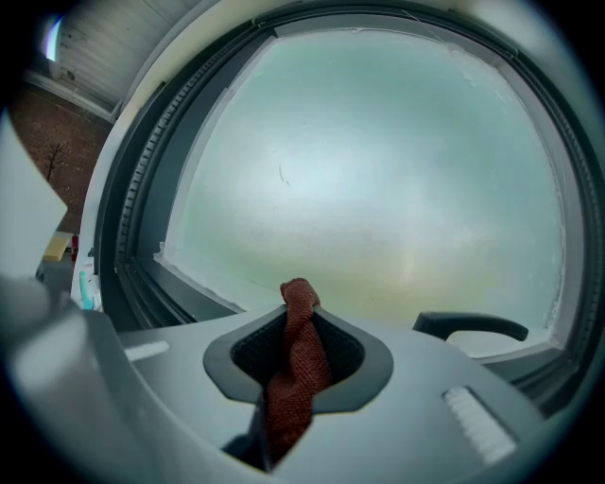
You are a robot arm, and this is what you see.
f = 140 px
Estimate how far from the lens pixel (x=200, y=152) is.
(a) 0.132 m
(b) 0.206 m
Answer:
b
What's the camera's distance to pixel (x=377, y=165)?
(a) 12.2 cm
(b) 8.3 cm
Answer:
a
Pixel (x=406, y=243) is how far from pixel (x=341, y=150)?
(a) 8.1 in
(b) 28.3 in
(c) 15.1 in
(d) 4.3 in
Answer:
d
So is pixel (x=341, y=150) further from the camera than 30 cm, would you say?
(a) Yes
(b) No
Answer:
b
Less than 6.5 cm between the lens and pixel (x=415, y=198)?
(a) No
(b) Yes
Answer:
a
